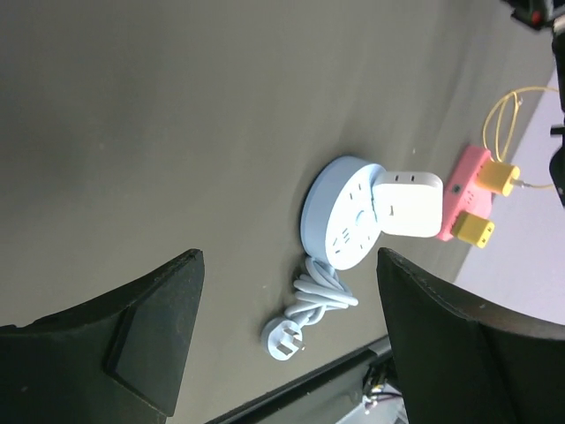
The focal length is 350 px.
A time-of-flight sensor at the camera times light round trips. Which gives the shorter round trip: the plug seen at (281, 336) or the pink socket block seen at (463, 196)?
The plug
Which side of the pink socket block seen at (463, 196), right or left in the image, would need padding to protect it from a sideways knock against the plug?
Left
Sliding the pink socket block seen at (463, 196) toward the plug? Push it left or right, as the camera sees it?
Left
